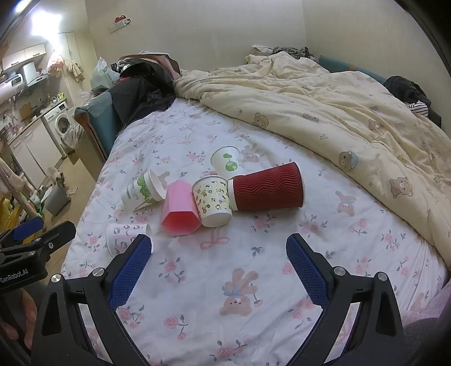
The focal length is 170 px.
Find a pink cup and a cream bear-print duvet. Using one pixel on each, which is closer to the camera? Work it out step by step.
Pink cup: at (180, 211), depth ~ 26.8 cm
Cream bear-print duvet: at (338, 113), depth ~ 43.8 cm
Comparison: 26.8 < 43.8
Answer: pink cup
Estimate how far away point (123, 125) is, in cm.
61.2
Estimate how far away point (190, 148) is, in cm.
49.6
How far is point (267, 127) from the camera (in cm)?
48.2
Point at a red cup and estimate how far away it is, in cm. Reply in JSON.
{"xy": [268, 187], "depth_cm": 28.0}
